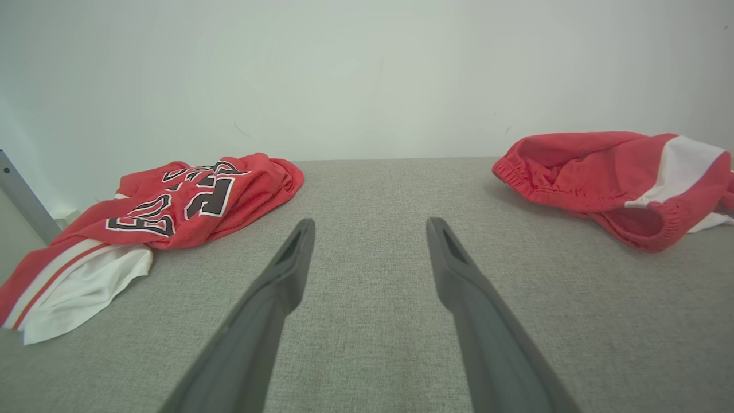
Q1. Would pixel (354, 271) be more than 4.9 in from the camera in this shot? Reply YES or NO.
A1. YES

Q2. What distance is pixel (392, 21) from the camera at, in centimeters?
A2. 50.9 cm

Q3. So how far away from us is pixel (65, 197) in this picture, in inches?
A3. 29.4 in

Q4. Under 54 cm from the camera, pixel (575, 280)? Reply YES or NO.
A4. YES

